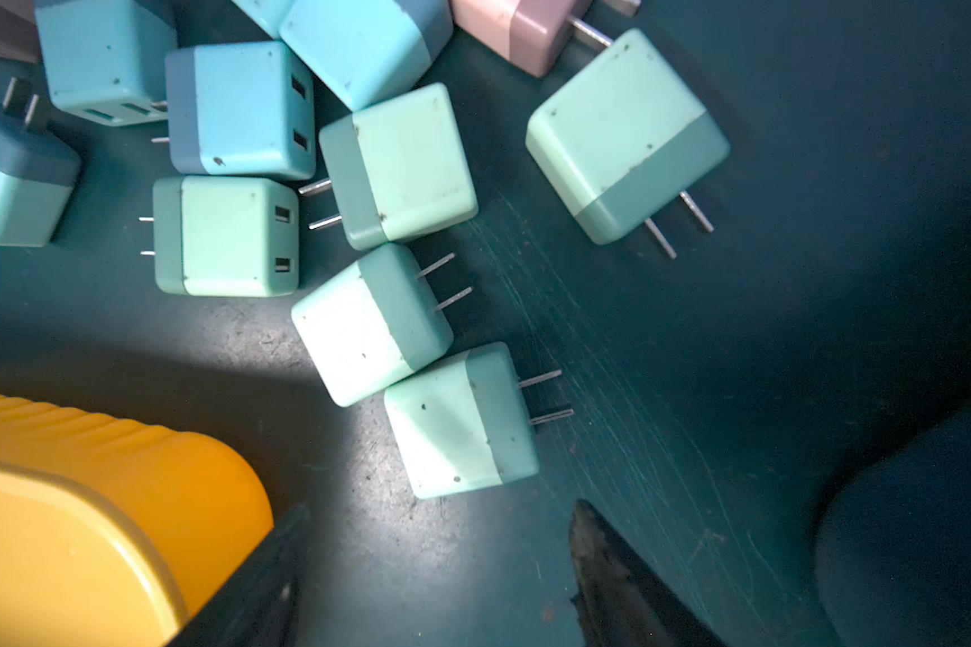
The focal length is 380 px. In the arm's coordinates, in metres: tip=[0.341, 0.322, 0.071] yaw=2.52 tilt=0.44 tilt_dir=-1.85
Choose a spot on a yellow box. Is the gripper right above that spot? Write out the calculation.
Yellow box: pixel (142, 505)
Going straight down, the gripper lands at: (449, 474)
Gap right in the image ≈ -0.087 m
Gap up in the image ≈ -0.002 m
Image right, in the arm's axes = (cos(yaw), sin(yaw)) = (cos(2.52), sin(2.52)) = (-0.813, 0.582)
Image up, in the arm's axes = (-sin(yaw), cos(yaw)) = (-0.582, -0.813)
Move = gap right × image right + gap up × image up = -0.087 × (-0.813, 0.582) + (-0.002) × (-0.582, -0.813) = (0.072, -0.049) m
New position = tip + move = (0.341, 0.322) + (0.072, -0.049) = (0.413, 0.273) m
Length of the move = √(0.072² + (-0.049)²) = 0.087 m
Lined up (within 0.02 m)? 0.087 ≥ 0.02, so no
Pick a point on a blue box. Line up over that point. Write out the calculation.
Blue box: pixel (239, 89)
Going straight down, the gripper lands at: (449, 474)
Gap right in the image ≈ -0.074 m
Gap up in the image ≈ 0.123 m
Image right, in the arm's axes = (cos(yaw), sin(yaw)) = (cos(2.52), sin(2.52)) = (-0.813, 0.582)
Image up, in the arm's axes = (-sin(yaw), cos(yaw)) = (-0.582, -0.813)
Move = gap right × image right + gap up × image up = -0.074 × (-0.813, 0.582) + 0.123 × (-0.582, -0.813) = (-0.011, -0.143) m
New position = tip + move = (0.341, 0.322) + (-0.011, -0.143) = (0.330, 0.179) m
Length of the move = √((-0.011)² + (-0.143)²) = 0.143 m
Lined up to begin with (within 0.02 m)? 0.143 ≥ 0.02, so no
